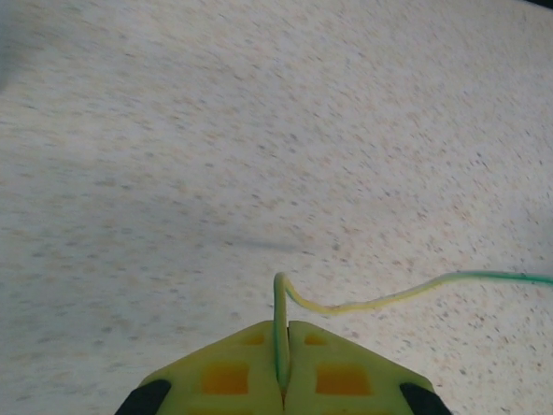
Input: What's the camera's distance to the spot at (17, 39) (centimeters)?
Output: Close to 23.0 centimeters.
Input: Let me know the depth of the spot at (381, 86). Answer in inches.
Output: The spot at (381, 86) sits about 12.2 inches away.
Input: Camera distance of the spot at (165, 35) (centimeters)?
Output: Roughly 26.6 centimeters.
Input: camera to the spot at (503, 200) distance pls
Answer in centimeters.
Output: Roughly 29.5 centimeters from the viewpoint.
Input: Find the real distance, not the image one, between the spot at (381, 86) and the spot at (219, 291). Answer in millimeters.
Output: Around 220 millimeters, point to point.
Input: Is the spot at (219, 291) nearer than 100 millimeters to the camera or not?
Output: no
